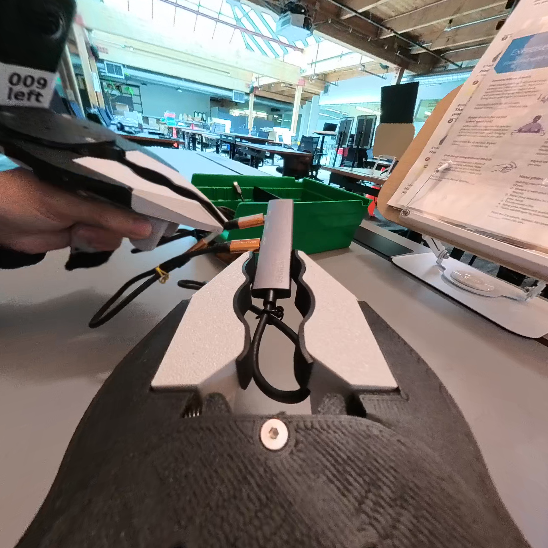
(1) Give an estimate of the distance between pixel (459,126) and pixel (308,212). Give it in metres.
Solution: ~0.256 m
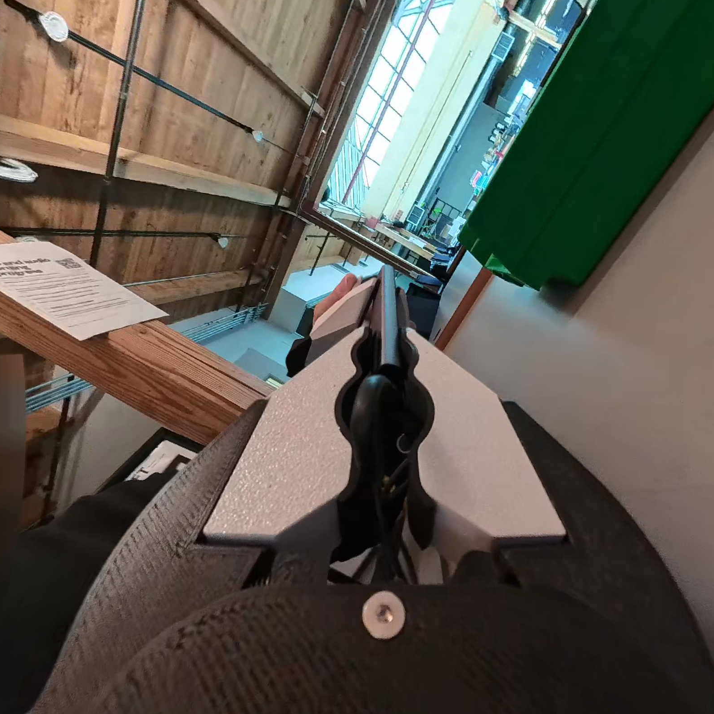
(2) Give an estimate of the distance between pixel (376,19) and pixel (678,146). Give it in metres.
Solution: ~5.784 m
